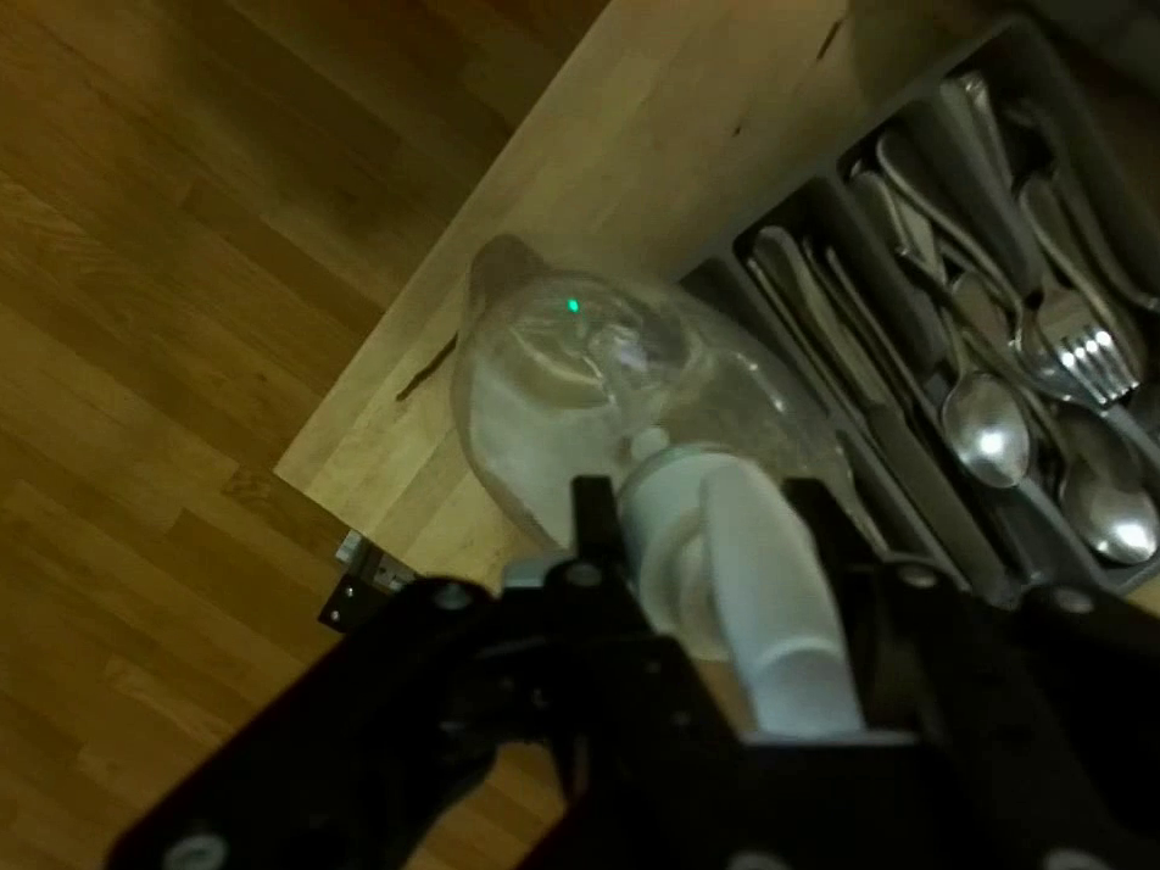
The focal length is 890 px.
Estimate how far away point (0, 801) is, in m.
1.602
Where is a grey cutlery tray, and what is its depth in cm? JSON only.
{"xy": [813, 208], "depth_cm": 47.4}
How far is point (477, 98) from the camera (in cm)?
133.4
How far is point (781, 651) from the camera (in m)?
0.116
